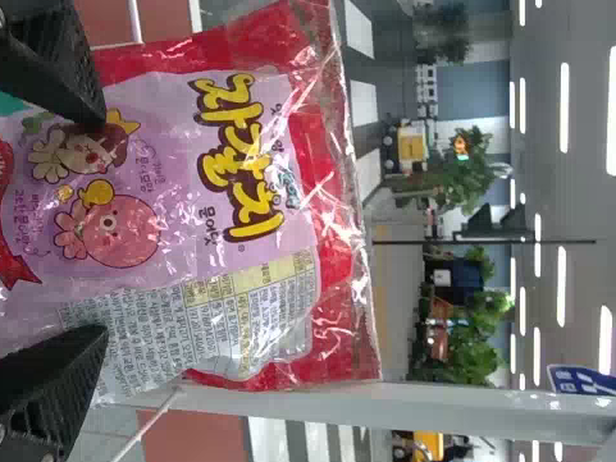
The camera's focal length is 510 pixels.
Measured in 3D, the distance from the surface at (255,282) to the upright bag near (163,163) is 56mm.
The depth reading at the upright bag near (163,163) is 180mm.
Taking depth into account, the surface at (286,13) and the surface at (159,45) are 54mm apart.
